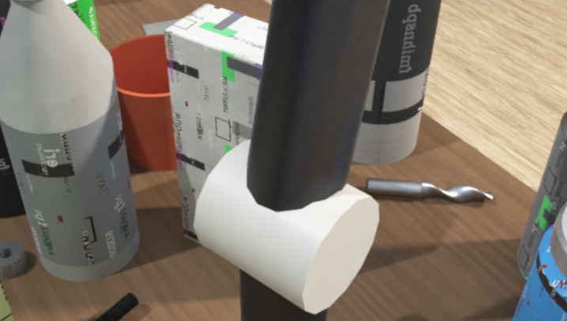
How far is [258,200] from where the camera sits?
0.928 ft

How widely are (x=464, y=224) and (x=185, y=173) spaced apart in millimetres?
207

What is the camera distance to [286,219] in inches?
10.91

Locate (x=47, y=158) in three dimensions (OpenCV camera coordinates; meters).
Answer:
(-0.134, -0.001, 0.404)

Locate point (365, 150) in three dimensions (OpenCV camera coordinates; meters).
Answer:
(0.064, -0.007, 0.564)

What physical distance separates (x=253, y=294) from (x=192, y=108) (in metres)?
0.15

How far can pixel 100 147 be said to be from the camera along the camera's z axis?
415 millimetres

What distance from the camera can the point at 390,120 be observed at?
1.783 feet

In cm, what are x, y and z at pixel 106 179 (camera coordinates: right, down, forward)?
(-10.7, 1.2, 43.1)

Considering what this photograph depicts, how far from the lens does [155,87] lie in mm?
584

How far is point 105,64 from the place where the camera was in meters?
0.40

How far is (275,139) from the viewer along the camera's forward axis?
0.878ft

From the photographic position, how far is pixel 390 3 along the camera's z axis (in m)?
0.48

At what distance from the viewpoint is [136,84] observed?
574 mm

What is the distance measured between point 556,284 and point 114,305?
256 mm

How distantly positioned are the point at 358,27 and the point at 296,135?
4.6 cm
